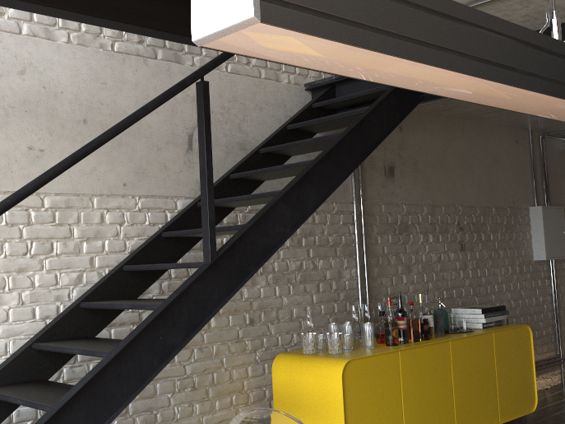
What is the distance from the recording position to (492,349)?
17.0ft

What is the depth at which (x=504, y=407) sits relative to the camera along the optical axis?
5220 millimetres

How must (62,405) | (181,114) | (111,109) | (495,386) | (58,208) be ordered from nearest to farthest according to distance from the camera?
1. (62,405)
2. (58,208)
3. (111,109)
4. (181,114)
5. (495,386)

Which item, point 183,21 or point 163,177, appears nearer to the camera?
point 183,21

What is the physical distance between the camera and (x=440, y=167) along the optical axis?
20.0ft

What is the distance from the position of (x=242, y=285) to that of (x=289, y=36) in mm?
2331

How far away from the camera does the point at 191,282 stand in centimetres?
299

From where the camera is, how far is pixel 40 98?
358 cm

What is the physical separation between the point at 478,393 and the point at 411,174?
1.74 metres

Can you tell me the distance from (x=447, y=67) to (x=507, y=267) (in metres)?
5.90

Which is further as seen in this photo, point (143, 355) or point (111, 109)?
point (111, 109)

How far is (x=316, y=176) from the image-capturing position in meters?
3.62

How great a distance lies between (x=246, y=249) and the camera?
128 inches

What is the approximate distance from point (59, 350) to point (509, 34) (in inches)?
93.1

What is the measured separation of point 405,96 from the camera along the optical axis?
4219 millimetres

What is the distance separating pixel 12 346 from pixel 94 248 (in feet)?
2.10

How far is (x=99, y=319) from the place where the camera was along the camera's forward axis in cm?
347

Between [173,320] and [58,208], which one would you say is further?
[58,208]

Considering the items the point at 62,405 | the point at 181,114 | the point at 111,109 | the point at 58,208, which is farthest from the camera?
the point at 181,114

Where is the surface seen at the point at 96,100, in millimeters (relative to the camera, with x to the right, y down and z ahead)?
(-986, -594, 3807)

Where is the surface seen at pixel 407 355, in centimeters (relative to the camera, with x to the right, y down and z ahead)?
(75, 87, 447)

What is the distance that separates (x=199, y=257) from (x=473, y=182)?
123 inches

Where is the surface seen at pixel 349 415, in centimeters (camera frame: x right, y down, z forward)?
(36, 112, 405)
